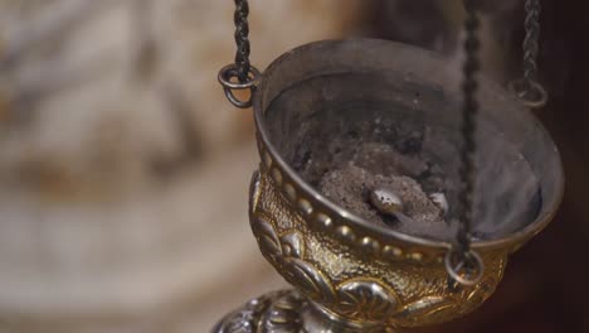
The segment joining the point at (319, 133) and the censer rim seen at (381, 230) has a length of 4 in.
Of the point at (302, 86) and the censer rim seen at (381, 230), the camera is closer to the censer rim seen at (381, 230).
The straight-line distance between the point at (302, 86) and the point at (326, 255) is 3 in.
